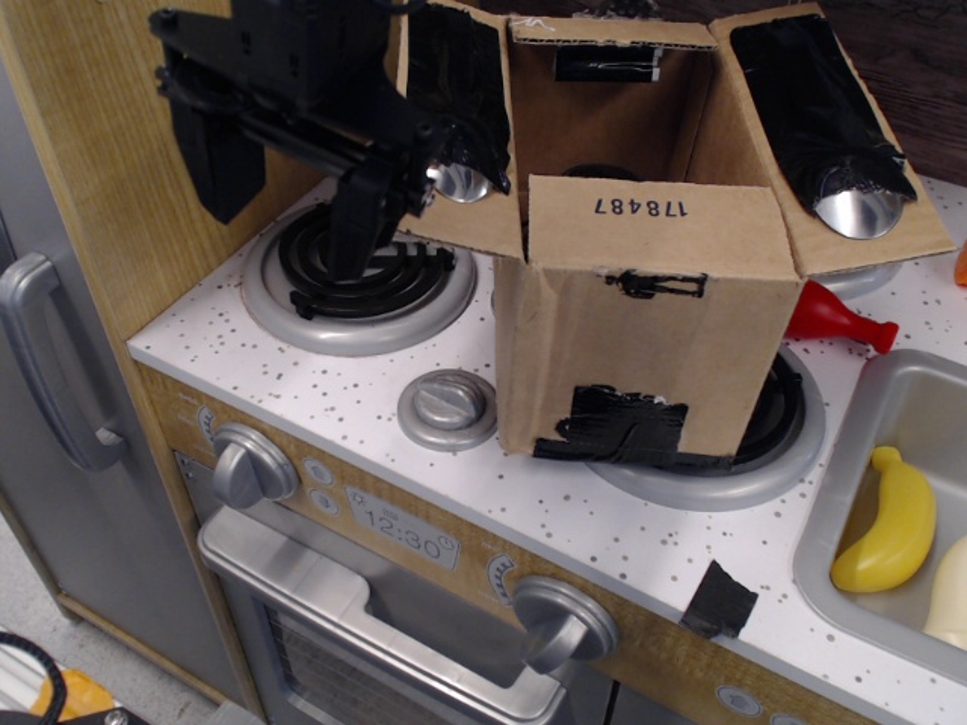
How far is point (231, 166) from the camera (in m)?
0.318
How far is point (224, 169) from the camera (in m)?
0.314
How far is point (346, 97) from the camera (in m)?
0.276
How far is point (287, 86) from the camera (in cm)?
26.6
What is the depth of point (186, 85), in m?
0.292
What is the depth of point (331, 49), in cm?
26.2
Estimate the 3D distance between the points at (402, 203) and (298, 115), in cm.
4.1
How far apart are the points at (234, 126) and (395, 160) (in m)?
0.060
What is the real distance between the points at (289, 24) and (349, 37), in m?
0.024
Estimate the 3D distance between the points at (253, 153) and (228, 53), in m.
0.050
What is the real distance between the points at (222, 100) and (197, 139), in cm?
1.5
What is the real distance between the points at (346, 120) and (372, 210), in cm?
2.8
